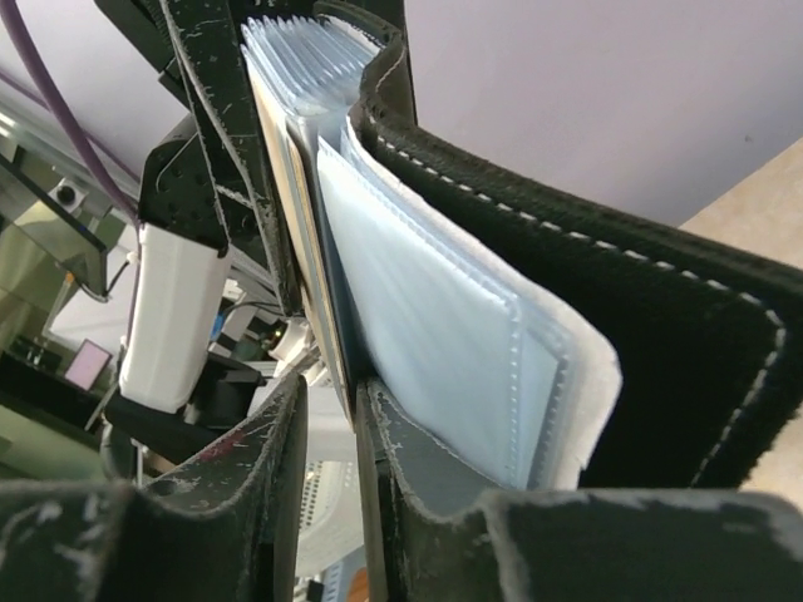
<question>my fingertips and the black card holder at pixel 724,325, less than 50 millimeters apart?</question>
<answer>no</answer>
